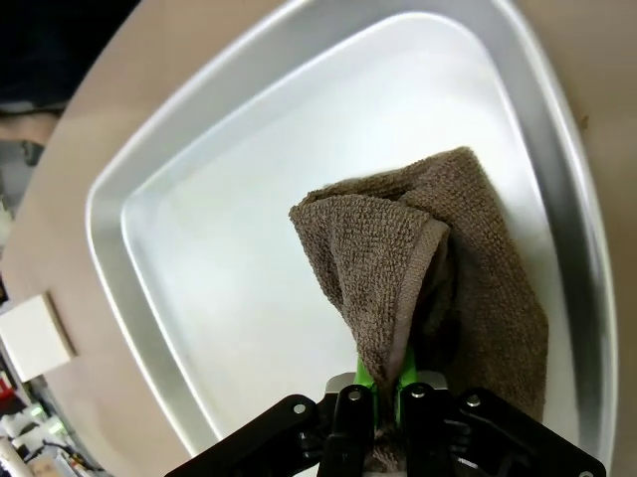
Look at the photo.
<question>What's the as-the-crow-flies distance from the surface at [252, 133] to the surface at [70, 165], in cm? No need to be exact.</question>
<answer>23cm</answer>
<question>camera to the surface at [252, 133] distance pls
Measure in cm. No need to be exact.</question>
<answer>17cm</answer>
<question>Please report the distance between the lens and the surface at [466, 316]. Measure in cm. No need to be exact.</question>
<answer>13cm</answer>
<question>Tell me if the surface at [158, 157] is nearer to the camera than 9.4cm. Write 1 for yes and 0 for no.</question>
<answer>0</answer>
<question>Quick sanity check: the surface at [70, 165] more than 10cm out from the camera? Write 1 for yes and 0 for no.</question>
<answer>1</answer>
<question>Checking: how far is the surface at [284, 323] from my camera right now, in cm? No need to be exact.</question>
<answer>19cm</answer>
